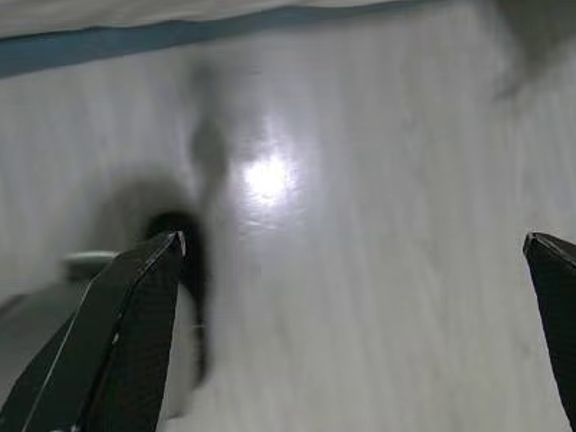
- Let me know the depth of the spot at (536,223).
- Maybe 66.7 cm.
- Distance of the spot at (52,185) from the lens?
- Close to 62.0 cm.
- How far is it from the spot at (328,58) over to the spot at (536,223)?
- Looks like 30.6 cm.
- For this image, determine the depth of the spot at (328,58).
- 61.7 cm, roughly.
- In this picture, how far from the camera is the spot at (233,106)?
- Somewhere near 61.7 cm.
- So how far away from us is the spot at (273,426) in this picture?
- 68.0 cm, roughly.
